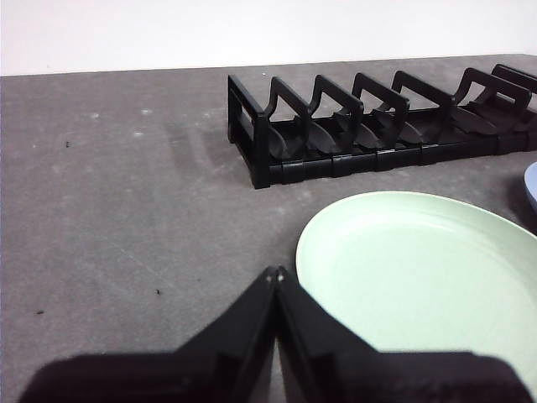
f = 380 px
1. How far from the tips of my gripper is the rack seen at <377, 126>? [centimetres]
39.6
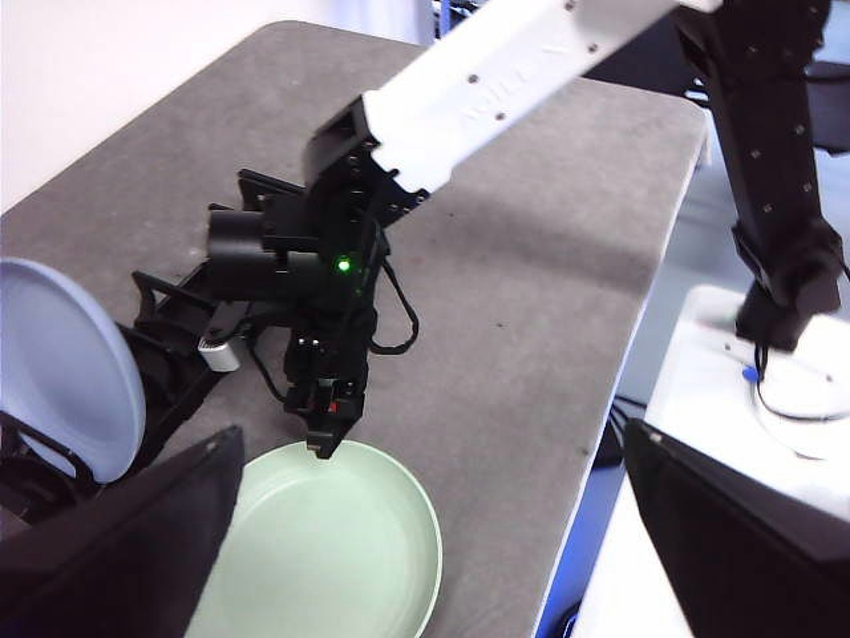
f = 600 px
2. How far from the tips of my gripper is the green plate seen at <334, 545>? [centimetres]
39.6
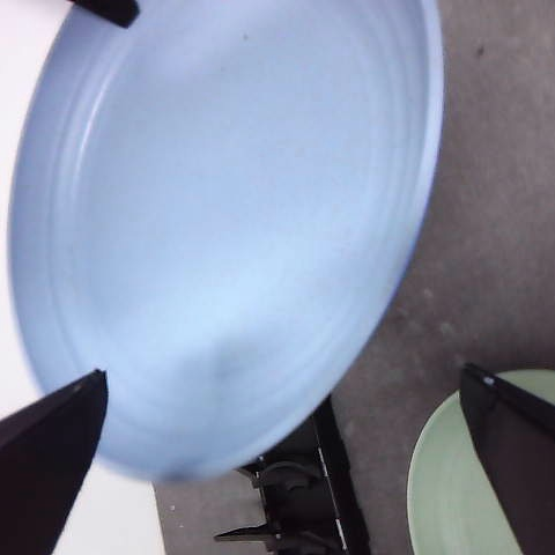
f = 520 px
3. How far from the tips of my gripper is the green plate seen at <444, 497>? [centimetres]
26.5
